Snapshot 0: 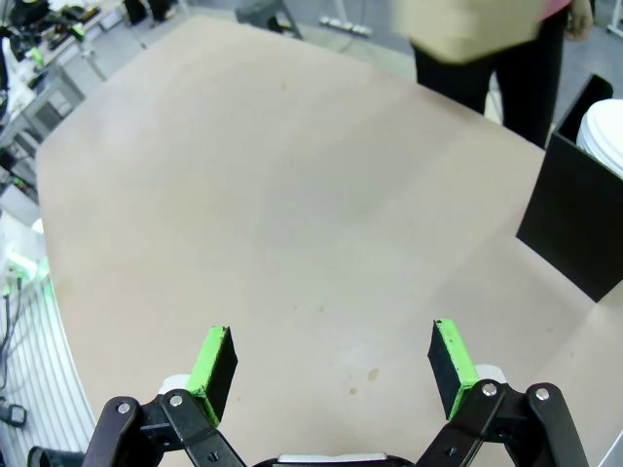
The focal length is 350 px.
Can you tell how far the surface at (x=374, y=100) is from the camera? 45.2 centimeters or so.
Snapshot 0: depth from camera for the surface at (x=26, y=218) Close to 181.4 centimeters.
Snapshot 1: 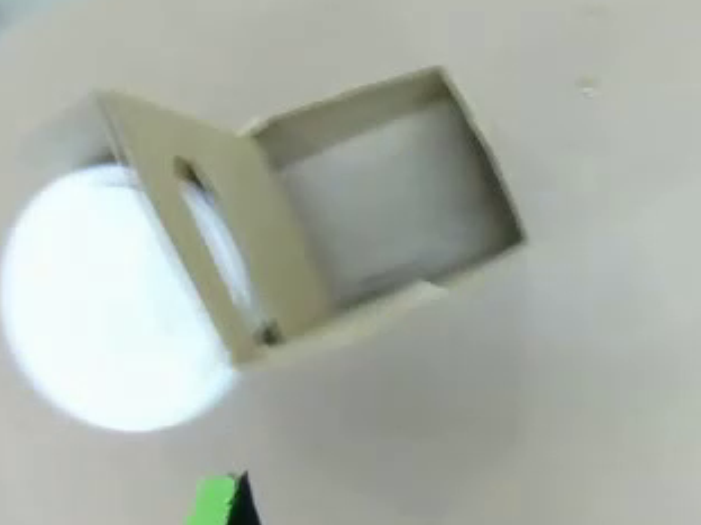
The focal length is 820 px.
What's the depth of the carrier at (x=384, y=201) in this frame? Somewhere near 42.9 centimeters.
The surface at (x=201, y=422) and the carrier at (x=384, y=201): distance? 15.9 centimeters
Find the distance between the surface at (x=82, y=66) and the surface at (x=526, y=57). I get 25.8 centimeters.
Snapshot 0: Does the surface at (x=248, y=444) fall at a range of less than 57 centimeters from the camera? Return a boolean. true
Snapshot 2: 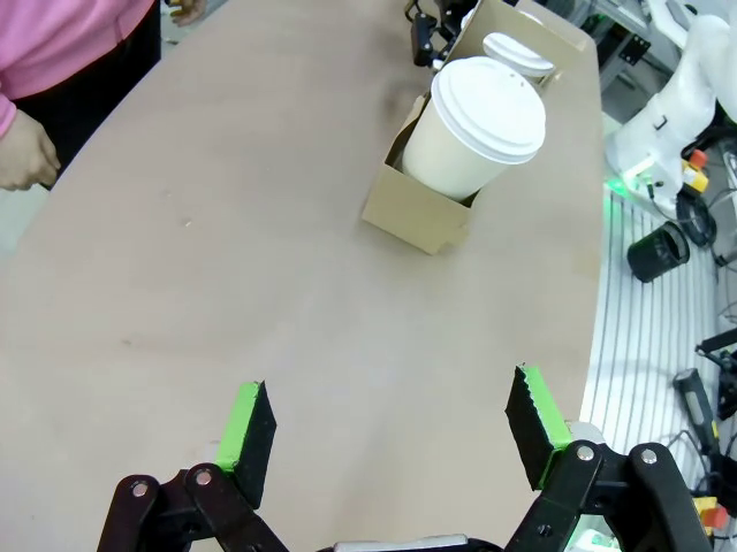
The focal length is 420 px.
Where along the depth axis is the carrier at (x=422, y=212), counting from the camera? 36.1 centimeters.
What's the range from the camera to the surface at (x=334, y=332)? Approximately 36.5 centimeters.
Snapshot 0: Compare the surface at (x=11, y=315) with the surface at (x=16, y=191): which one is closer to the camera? the surface at (x=11, y=315)
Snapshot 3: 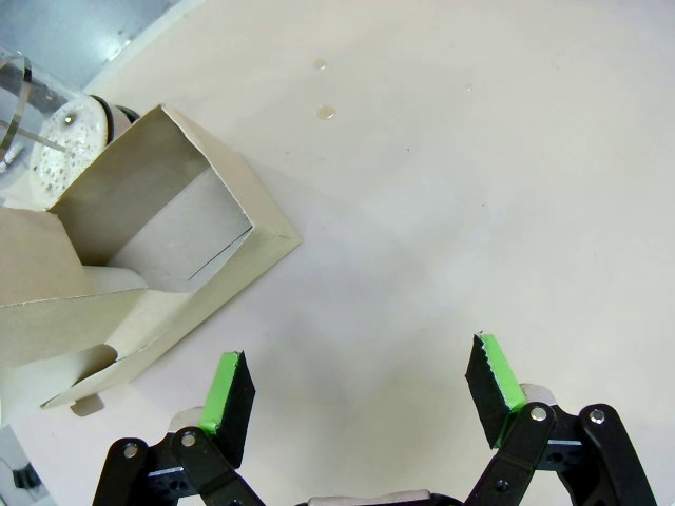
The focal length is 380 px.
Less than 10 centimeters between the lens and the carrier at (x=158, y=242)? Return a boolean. false
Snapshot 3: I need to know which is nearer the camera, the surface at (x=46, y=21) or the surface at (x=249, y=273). The surface at (x=249, y=273), I think.
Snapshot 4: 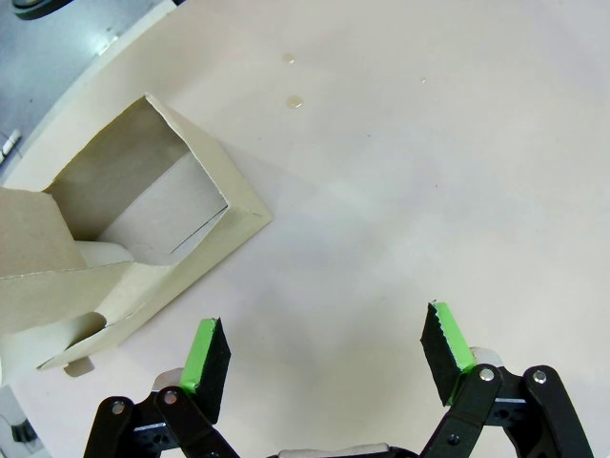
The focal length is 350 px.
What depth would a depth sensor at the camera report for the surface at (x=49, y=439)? The surface at (x=49, y=439) sits about 27.0 centimeters away.
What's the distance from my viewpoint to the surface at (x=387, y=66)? It's about 24.4 centimeters away.
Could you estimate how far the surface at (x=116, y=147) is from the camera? The depth is 19.4 centimeters.
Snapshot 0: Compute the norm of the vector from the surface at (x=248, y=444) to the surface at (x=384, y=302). Roughly 18.3 centimeters.
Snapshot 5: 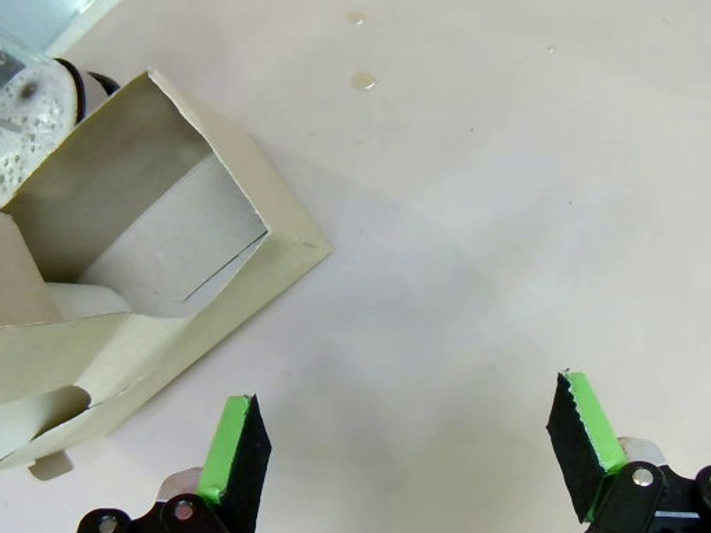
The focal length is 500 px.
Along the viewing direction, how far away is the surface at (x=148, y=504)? The camera is 25.8 centimeters from the surface at (x=148, y=504).
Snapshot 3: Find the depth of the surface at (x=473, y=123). Somewhere near 23.7 centimeters.
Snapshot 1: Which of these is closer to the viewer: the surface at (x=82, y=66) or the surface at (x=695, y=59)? Looks like the surface at (x=695, y=59).
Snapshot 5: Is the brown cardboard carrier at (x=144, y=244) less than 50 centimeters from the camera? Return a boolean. true
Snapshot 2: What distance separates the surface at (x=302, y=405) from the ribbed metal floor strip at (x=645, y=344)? 61.4 centimeters or so.
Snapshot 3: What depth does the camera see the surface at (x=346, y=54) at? Its depth is about 25.3 centimeters.
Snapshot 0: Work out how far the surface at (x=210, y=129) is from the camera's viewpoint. It's about 51.6 centimeters away.
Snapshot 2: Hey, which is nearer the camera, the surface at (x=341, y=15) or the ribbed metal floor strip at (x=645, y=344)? The surface at (x=341, y=15) is closer.
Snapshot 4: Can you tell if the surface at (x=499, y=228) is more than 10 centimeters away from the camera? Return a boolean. true
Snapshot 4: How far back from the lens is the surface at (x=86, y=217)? Roughly 23.0 centimeters from the viewpoint.
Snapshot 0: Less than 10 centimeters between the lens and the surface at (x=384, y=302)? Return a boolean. false
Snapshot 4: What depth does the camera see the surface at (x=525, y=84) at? I'd say 22.7 centimeters.
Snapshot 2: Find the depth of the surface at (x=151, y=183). I'd estimate 37.8 centimeters.
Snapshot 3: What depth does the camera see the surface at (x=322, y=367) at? About 24.1 centimeters.
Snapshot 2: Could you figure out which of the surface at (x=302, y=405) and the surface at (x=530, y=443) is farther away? Farther: the surface at (x=302, y=405)
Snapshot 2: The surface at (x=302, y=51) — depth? It's about 48.7 centimeters away.
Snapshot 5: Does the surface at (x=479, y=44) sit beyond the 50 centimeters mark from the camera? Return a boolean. false
